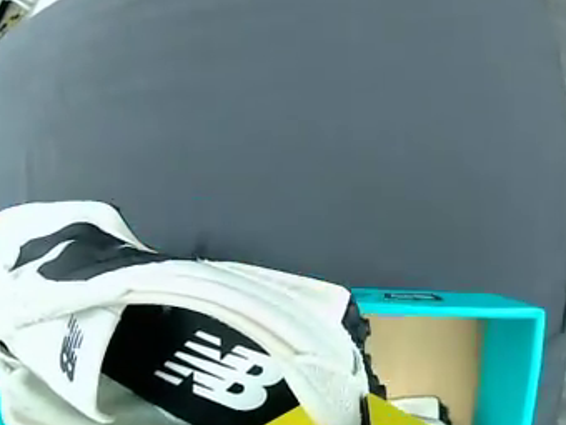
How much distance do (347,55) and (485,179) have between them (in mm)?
242

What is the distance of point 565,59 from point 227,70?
500 millimetres

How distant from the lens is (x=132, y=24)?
55.4 centimetres

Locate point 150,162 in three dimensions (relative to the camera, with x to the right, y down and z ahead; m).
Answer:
(-0.194, -0.076, 0.485)

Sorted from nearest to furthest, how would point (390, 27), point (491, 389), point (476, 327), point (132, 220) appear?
point (491, 389) → point (476, 327) → point (390, 27) → point (132, 220)

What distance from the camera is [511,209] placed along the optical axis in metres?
0.36

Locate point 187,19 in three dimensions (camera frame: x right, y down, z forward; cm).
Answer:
(-17.4, -32.7, 51.8)

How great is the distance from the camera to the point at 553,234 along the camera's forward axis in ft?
1.12

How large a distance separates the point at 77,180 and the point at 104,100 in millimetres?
140

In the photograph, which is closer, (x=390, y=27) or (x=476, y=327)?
(x=476, y=327)

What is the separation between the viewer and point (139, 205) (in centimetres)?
48.0

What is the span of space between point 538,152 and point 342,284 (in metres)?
0.31

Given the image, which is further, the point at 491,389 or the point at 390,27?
the point at 390,27

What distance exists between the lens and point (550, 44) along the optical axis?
1.222ft

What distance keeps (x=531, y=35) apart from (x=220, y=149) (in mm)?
483

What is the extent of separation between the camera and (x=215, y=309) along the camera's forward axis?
0.10 meters

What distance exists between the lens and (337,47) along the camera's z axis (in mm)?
444

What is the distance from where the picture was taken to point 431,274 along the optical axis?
14.66 inches

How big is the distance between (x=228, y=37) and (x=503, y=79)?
0.40 m

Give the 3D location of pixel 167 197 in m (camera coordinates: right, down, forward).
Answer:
(-0.160, -0.024, 0.469)

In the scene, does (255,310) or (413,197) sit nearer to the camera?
(255,310)

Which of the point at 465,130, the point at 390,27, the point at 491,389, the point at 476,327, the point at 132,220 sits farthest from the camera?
the point at 132,220

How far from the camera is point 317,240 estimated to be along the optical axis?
0.41m
